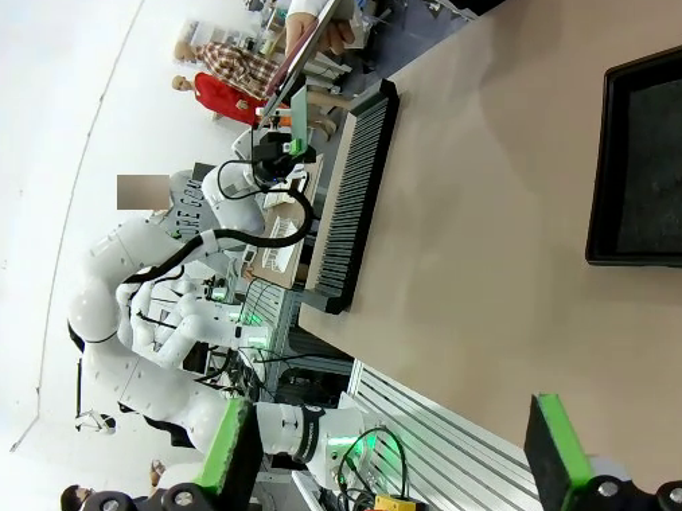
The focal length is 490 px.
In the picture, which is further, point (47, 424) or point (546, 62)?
point (47, 424)

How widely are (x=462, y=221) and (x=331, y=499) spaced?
2.664ft

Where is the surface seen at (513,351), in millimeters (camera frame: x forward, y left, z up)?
(473, -178, -100)

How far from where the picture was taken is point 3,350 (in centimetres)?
450.1

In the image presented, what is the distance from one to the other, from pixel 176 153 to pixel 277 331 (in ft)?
12.352

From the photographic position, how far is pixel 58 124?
4576 mm

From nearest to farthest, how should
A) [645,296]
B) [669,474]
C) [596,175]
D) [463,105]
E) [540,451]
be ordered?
[540,451], [669,474], [645,296], [596,175], [463,105]

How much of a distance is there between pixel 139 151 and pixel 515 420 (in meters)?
5.338

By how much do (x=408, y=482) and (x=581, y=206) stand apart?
2.131 ft

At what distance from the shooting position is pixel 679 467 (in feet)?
0.855

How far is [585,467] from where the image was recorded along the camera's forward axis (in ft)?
0.384

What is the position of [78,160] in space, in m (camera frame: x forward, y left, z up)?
(4.720, 2.896, 1.048)

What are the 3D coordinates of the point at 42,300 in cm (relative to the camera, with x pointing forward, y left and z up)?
(468.4, 335.4, -47.5)

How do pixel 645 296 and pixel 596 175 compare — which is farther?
pixel 596 175

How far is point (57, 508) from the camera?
3.288m

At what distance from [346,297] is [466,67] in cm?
47.0

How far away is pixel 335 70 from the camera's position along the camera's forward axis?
4.758 m

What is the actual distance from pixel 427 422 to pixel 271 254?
1668 mm

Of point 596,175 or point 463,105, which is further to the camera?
point 463,105

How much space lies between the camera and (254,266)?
106.55 inches

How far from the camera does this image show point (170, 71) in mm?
5009

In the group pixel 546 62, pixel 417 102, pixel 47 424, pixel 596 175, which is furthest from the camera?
pixel 47 424

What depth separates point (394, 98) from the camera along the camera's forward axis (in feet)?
3.078
